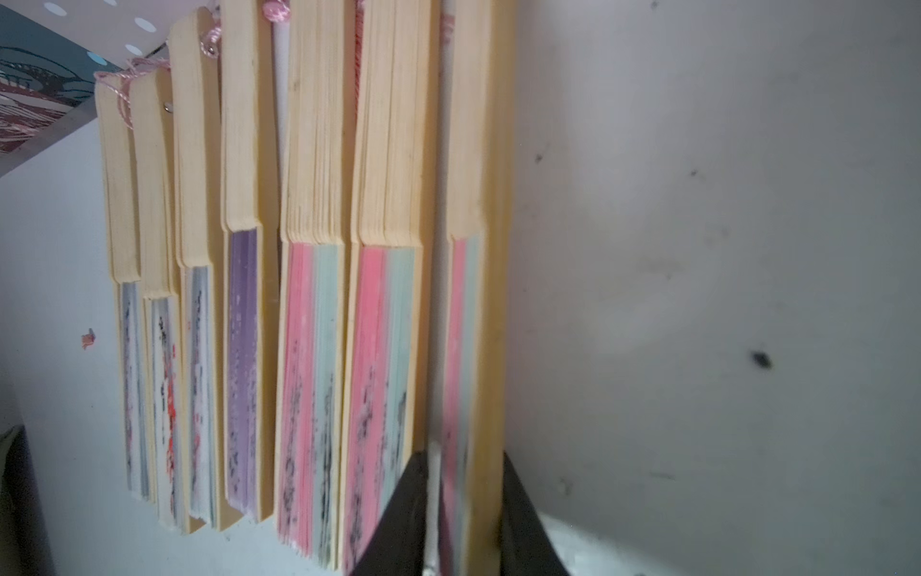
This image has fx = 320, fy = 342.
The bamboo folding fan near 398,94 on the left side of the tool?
yes
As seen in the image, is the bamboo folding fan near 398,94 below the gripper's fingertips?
No.
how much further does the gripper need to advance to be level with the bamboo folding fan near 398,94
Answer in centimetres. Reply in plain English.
Moving straight along its axis, the tool tip reaches the level of the bamboo folding fan near 398,94 after 5 centimetres.
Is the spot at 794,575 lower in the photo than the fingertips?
Yes.
